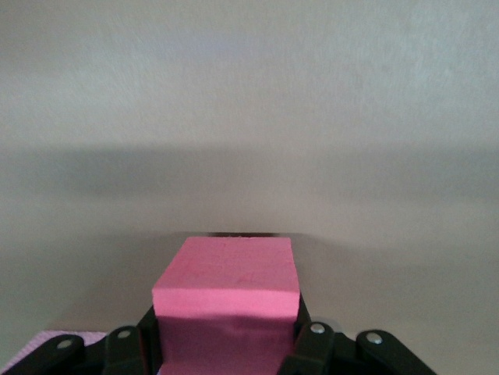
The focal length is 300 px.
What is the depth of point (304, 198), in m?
0.180
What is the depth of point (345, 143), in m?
0.171
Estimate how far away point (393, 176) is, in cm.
17.3
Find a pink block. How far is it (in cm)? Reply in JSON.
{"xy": [226, 297], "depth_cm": 11.4}
